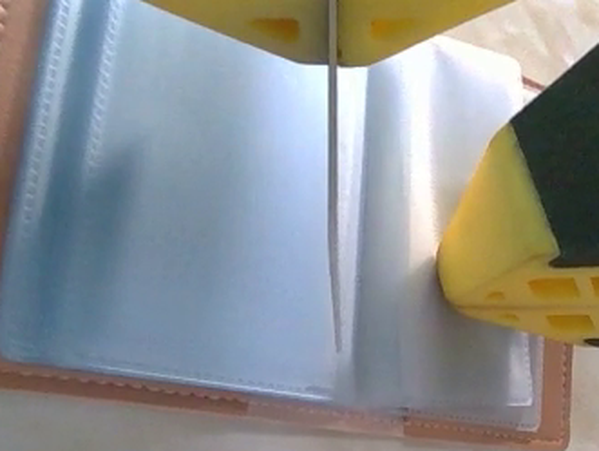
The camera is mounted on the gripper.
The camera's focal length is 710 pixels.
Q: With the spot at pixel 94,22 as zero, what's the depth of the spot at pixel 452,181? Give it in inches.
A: ~1.9 inches
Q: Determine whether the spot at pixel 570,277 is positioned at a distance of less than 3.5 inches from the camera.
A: no
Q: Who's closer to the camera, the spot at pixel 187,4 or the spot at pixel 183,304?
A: the spot at pixel 187,4
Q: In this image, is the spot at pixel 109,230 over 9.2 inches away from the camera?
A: no
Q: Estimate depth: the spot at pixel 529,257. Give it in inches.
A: ~5.4 inches
